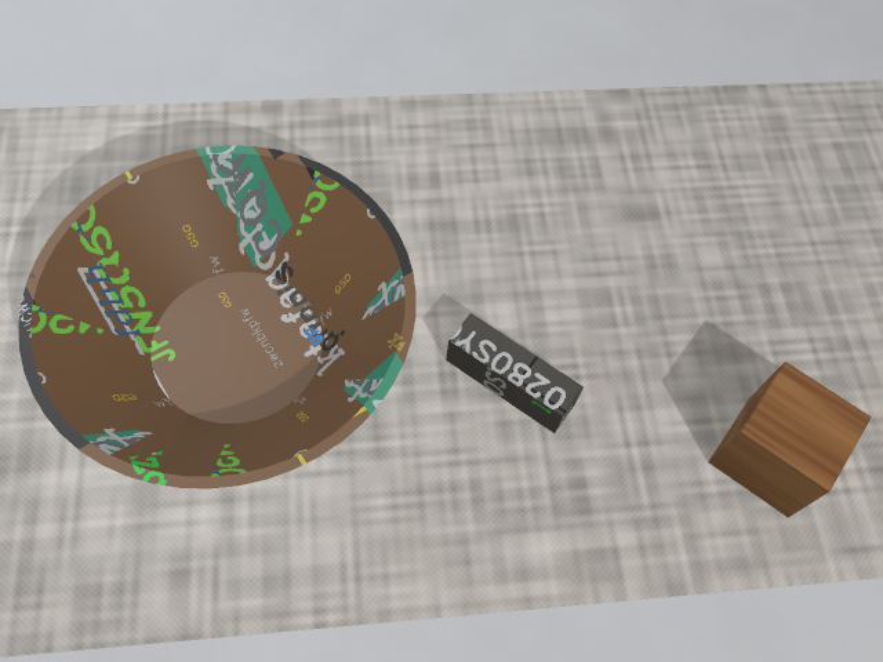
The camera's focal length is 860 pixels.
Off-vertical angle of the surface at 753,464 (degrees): 0
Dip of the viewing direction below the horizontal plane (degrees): 63
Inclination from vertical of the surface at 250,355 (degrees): 90
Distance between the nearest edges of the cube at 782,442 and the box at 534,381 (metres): 0.065
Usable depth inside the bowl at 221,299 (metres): 0.042
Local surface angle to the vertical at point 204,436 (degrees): 42
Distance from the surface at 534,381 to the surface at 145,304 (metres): 0.180
